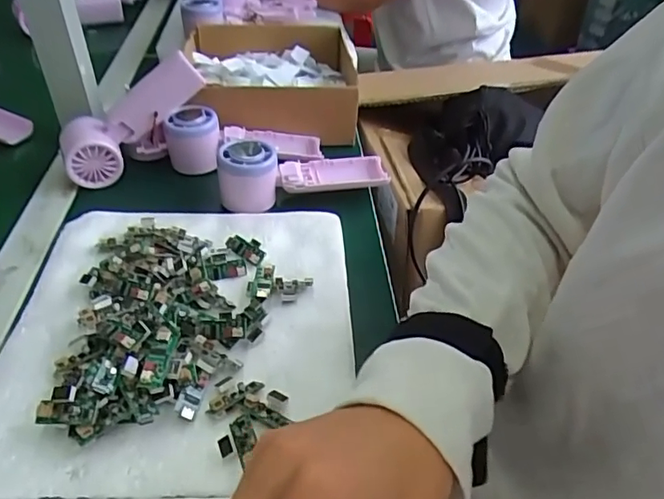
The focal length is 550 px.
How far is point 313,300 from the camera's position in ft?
1.40

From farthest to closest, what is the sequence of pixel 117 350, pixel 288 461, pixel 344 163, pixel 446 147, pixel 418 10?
pixel 418 10 > pixel 446 147 > pixel 344 163 > pixel 117 350 > pixel 288 461

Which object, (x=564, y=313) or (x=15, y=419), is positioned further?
(x=15, y=419)

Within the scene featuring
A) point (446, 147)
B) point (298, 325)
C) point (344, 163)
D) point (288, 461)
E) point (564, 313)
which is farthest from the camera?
point (446, 147)

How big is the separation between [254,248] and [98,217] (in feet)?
0.51

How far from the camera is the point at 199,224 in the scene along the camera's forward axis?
0.50 metres

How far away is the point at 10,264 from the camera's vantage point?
460 mm

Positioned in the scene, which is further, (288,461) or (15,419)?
(15,419)

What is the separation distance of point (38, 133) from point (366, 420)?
0.57 meters

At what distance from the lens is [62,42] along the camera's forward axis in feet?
1.79

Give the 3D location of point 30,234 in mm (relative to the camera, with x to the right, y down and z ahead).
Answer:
(-272, -13, 486)

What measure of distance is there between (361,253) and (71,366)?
10.19 inches

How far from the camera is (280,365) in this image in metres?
0.38

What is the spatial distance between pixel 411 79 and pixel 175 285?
59.2cm

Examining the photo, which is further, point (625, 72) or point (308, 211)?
point (308, 211)

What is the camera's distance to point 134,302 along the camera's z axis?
392 mm

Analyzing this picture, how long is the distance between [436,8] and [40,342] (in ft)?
2.74

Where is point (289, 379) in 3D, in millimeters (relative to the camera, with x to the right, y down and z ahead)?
(-29, 89, 370)

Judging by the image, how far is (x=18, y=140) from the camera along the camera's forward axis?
1.984 ft

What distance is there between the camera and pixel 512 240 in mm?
352

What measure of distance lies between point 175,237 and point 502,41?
80.6 centimetres

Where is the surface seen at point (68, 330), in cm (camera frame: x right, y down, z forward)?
(-19.2, 5.9, 39.2)

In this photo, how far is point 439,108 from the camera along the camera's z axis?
705 millimetres
